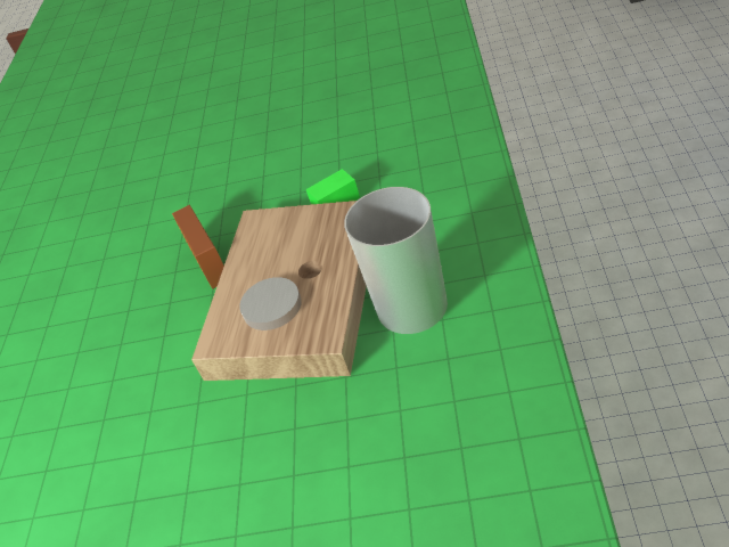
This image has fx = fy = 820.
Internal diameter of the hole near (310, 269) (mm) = 23 mm
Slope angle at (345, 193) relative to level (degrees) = 89°
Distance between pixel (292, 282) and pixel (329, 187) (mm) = 141 mm
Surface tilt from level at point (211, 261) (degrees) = 90°
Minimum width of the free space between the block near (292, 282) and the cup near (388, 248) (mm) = 13 mm
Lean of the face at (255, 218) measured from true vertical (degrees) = 90°
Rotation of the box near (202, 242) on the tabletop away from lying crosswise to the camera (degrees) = 63°
